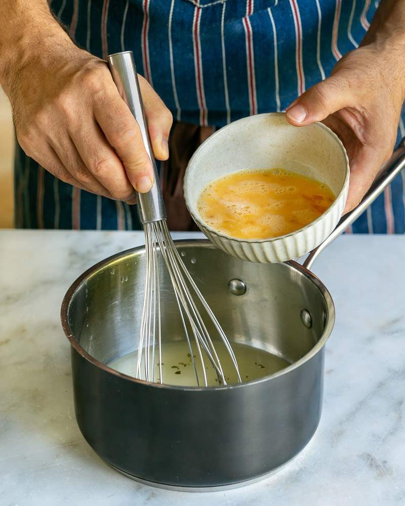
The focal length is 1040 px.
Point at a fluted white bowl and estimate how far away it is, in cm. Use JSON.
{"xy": [271, 154], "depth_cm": 77.7}
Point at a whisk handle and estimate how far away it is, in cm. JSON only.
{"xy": [136, 107], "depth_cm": 71.6}
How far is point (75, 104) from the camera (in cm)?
72.2
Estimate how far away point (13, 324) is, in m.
0.850
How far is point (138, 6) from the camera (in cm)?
90.8
